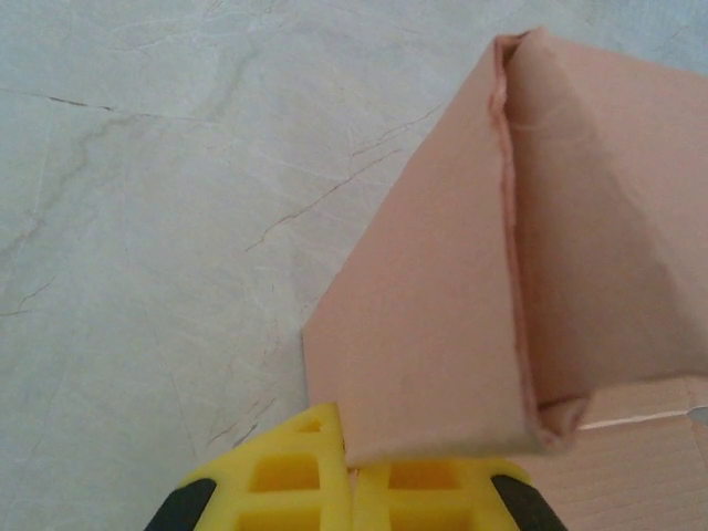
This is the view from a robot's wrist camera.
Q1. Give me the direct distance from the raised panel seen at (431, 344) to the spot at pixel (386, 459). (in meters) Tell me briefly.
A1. Around 0.021 meters, point to point.

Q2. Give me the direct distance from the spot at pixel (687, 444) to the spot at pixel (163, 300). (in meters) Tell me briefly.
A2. Around 0.166 meters, point to point.

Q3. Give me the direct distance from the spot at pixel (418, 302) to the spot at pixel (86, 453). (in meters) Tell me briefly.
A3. Around 0.093 meters, point to point.

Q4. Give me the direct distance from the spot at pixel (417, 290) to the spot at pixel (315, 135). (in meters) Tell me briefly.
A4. Around 0.112 meters, point to point.

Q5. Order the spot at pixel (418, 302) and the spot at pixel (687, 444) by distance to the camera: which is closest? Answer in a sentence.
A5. The spot at pixel (418, 302) is closer.

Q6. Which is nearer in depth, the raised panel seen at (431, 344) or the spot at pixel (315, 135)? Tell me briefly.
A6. The raised panel seen at (431, 344), I think.

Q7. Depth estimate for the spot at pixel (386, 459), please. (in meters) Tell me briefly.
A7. Depth: 0.066 meters.

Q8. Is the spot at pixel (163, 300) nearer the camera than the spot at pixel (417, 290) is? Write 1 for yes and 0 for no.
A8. 0

